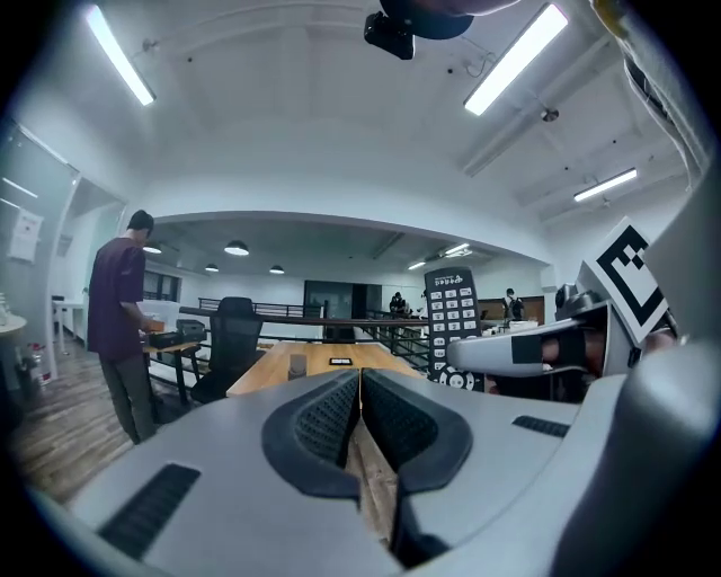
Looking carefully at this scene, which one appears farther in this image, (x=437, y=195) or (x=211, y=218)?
(x=437, y=195)

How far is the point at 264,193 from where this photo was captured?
200.4 centimetres

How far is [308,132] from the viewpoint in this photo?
2.102 metres

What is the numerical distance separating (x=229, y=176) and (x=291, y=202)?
1193 mm

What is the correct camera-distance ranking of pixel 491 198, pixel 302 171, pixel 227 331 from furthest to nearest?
pixel 491 198 > pixel 302 171 > pixel 227 331

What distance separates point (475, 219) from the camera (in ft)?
8.762

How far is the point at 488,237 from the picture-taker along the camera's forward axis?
8.984 ft

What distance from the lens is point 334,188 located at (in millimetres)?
2189

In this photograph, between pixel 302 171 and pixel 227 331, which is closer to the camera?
pixel 227 331

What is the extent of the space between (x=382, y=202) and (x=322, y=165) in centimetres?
106.7

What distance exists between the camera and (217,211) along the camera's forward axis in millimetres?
1804

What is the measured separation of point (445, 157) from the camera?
2.451m

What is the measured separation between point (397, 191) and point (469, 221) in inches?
56.86

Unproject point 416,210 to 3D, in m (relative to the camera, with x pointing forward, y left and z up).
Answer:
(2.398, -0.850, 1.178)

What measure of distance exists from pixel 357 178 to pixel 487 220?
2581 mm

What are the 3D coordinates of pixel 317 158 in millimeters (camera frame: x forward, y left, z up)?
(2169, 659, 1953)

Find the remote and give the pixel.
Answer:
(453,311)

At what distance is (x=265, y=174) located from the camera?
6.685 feet
